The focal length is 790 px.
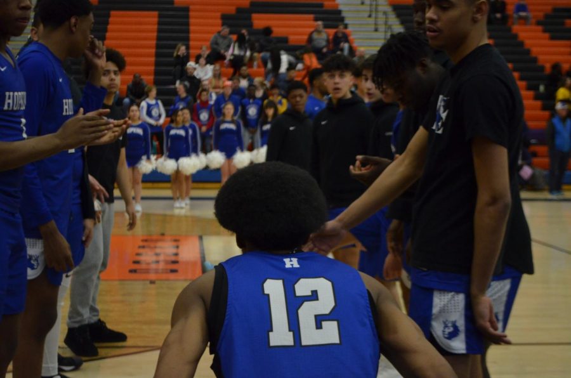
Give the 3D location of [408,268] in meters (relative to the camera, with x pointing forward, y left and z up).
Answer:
(3.66, -0.57, -0.37)

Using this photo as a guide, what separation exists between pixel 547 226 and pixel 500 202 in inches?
357

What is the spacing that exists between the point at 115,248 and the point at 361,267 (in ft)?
13.6

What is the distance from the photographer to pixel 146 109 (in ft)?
49.2

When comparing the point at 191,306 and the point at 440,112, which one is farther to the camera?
the point at 440,112

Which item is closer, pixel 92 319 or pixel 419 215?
pixel 419 215

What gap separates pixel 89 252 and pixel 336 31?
17.1m

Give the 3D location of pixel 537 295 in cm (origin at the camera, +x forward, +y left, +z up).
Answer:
(653, -207, -88)

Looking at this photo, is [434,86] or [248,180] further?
[434,86]

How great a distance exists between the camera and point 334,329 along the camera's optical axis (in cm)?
173

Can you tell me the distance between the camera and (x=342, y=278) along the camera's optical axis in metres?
1.79

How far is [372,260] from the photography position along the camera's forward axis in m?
5.05

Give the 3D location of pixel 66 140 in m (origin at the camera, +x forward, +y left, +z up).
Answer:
(2.65, 0.73, 0.16)

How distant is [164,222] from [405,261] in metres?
7.39

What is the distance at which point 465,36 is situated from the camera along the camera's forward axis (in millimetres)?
2404

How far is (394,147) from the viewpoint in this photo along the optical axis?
448 cm

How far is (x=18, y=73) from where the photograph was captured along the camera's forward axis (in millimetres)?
2709

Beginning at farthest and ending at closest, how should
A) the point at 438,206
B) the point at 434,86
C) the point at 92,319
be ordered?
the point at 92,319, the point at 434,86, the point at 438,206

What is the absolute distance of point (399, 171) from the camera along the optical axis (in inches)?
110

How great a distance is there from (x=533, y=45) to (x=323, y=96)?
625 inches

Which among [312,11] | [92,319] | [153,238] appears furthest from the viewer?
[312,11]

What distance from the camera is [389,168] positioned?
9.23ft

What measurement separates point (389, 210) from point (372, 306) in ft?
6.44
